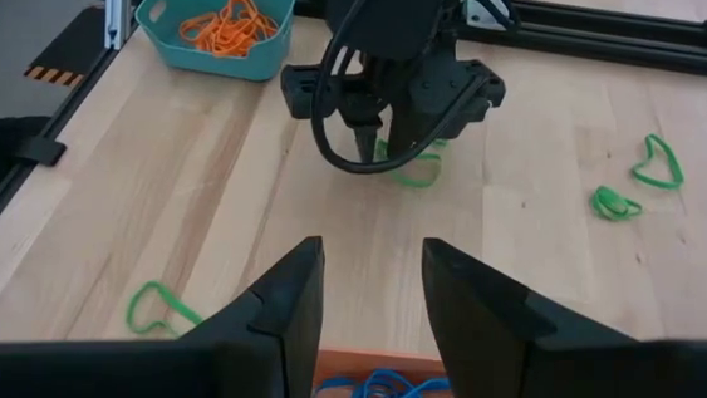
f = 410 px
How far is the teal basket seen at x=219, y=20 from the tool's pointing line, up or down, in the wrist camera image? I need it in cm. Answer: 7.0 cm up
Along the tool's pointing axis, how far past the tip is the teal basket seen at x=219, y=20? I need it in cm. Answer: 39.7 cm
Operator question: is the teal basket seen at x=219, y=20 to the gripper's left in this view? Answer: Yes
